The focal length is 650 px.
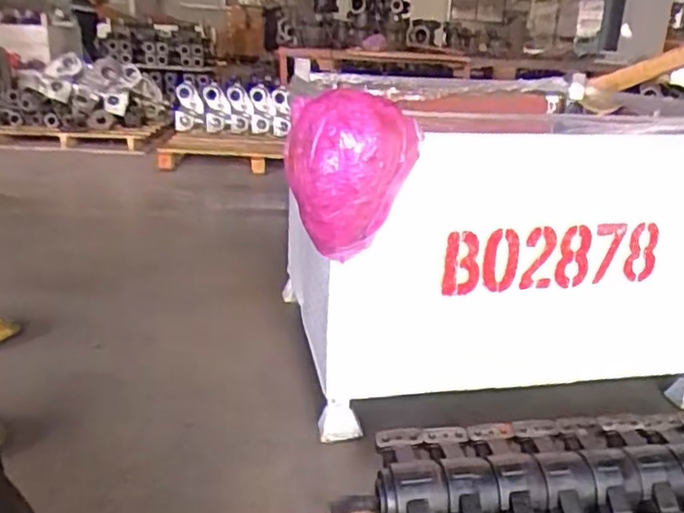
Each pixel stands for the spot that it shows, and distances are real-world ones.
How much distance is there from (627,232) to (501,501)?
0.743 m

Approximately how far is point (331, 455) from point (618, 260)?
0.800m

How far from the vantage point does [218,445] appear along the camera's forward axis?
1487 mm

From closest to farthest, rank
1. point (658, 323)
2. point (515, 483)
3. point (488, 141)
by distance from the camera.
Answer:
point (515, 483)
point (488, 141)
point (658, 323)

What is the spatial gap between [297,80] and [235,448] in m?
1.183

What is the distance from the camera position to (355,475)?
1.366 meters

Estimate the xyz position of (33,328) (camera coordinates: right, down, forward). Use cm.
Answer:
(-84.0, 19.7, 180.7)

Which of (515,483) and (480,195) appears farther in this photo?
(480,195)

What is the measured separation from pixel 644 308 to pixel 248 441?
3.293 ft

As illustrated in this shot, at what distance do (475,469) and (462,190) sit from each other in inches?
22.92

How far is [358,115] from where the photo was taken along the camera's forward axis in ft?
3.533

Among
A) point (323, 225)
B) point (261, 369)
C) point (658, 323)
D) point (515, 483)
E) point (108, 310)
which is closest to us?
point (515, 483)

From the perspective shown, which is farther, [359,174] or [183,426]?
[183,426]

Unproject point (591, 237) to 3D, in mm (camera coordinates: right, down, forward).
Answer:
(569, -44, 1447)

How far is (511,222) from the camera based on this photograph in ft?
4.631

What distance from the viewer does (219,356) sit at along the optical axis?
188.5 centimetres

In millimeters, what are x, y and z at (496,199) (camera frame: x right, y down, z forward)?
(337, -124, 1393)

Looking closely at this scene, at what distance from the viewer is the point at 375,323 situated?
153.8 cm

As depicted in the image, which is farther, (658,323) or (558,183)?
(658,323)

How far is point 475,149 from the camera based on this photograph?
134.5cm

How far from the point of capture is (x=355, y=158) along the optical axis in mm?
1064

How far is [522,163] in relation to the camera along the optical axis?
4.492 ft

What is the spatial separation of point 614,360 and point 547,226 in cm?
41.1
